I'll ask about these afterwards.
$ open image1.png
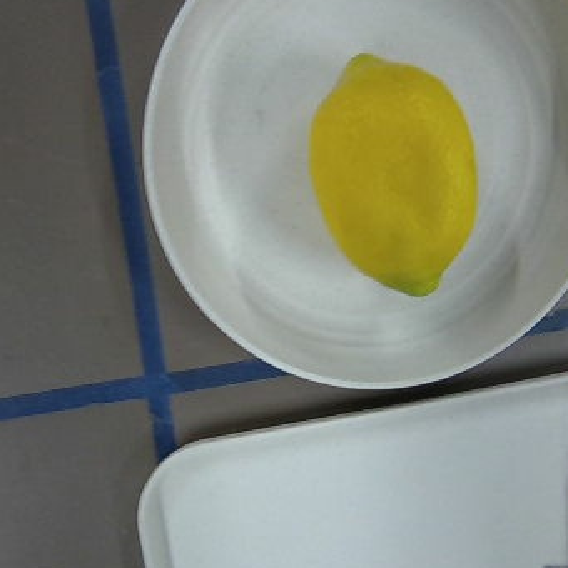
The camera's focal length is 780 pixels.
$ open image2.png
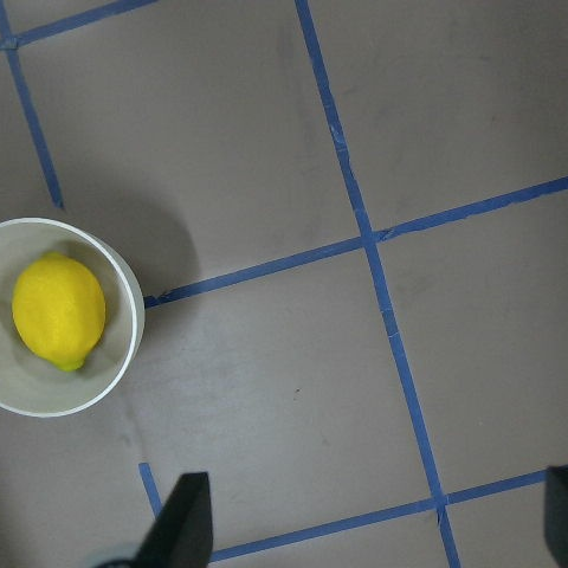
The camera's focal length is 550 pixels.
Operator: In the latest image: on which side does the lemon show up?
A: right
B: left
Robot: B: left
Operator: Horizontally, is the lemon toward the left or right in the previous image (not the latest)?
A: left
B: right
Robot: B: right
